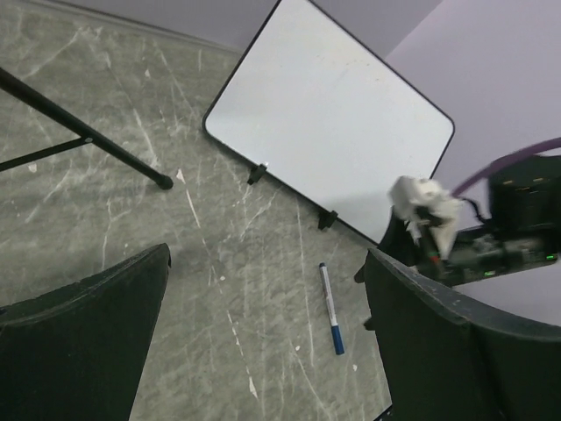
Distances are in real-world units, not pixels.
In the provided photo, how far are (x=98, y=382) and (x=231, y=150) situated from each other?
48.8 centimetres

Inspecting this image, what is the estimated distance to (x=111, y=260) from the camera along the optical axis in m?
0.391

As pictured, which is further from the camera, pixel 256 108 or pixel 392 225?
pixel 256 108

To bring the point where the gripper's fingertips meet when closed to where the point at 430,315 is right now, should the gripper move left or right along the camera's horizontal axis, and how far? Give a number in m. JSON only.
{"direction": "right", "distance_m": 0.043}

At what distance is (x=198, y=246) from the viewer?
461 mm

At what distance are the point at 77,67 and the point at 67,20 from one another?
0.095m

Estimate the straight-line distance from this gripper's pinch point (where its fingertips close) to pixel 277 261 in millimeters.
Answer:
380

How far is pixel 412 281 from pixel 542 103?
79.7 cm

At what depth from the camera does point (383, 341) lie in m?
0.117

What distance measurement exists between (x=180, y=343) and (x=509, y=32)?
0.860m

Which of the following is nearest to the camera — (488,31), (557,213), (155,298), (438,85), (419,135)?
(155,298)

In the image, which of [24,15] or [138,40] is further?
[138,40]

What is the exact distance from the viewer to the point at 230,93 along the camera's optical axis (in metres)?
0.548

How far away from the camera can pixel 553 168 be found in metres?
0.295

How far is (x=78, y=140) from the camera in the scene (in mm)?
315

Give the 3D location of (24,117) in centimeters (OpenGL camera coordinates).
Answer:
(-30.9, 11.5, -41.0)

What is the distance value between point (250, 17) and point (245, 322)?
1.944 ft

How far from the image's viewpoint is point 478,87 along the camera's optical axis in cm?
76.9

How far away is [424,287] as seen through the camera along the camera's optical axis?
0.100 metres

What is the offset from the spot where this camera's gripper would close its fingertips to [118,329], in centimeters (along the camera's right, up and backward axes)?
(-4.2, -1.7, 4.7)

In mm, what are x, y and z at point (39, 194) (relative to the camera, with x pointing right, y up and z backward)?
(-268, 21, -380)

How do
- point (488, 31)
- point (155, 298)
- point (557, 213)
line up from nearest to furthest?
point (155, 298) < point (557, 213) < point (488, 31)

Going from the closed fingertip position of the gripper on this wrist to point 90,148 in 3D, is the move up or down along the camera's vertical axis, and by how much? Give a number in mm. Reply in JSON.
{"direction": "up", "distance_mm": 100}

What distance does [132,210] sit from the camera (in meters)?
0.432

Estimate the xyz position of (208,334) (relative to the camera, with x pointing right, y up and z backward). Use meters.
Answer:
(-0.086, -0.147, -0.412)

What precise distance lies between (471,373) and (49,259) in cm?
40.2
